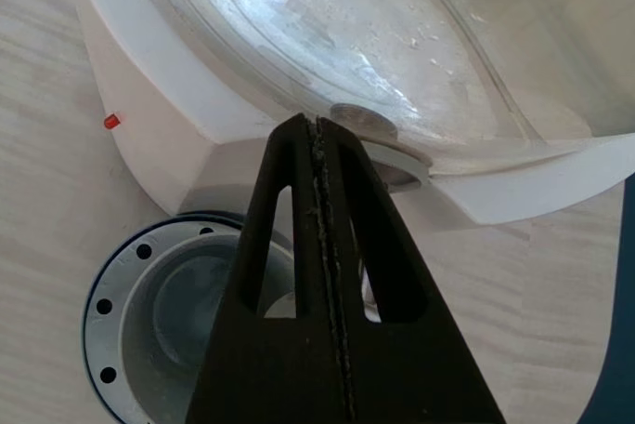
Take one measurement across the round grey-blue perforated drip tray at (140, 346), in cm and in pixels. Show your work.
Actual span ≈ 10.7 cm
Opposite edges: (119, 420), (179, 217)
Span in pixels = sqrt((179 - 119)^2 + (420 - 217)^2) = 212 px
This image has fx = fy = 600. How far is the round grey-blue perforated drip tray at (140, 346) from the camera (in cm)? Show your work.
Depth = focal length * actual span / span in pixels = 600 * 10.7 / 212 = 30.3 cm
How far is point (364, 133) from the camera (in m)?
0.135
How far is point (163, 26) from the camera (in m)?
0.140
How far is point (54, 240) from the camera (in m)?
0.358
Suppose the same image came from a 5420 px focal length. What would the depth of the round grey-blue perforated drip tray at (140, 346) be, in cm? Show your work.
Depth = focal length * actual span / span in pixels = 5420 * 10.7 / 212 = 273.6 cm
